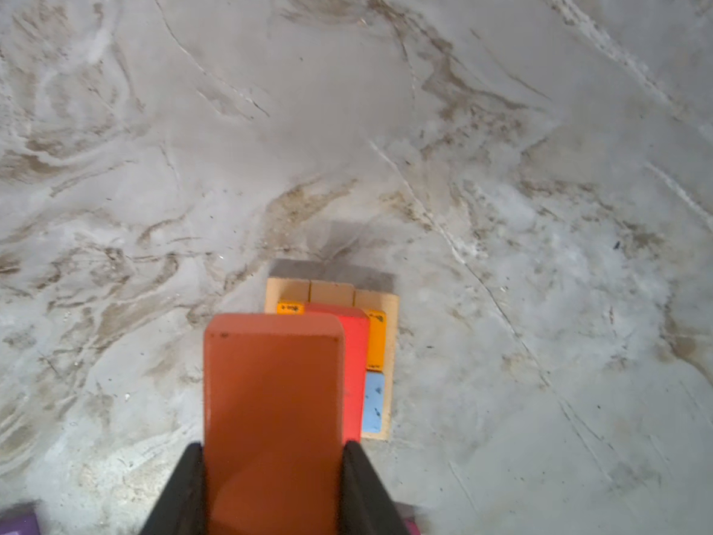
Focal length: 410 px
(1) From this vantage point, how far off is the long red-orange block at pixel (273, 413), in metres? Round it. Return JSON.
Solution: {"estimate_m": 0.08}
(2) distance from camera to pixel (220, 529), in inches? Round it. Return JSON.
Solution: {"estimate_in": 3}
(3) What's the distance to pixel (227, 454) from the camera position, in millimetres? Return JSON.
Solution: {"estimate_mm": 83}
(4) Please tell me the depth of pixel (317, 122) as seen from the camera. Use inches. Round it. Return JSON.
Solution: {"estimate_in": 9}
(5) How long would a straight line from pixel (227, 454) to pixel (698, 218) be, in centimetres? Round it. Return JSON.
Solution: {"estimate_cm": 30}
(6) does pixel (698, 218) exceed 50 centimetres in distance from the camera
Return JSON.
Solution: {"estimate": false}
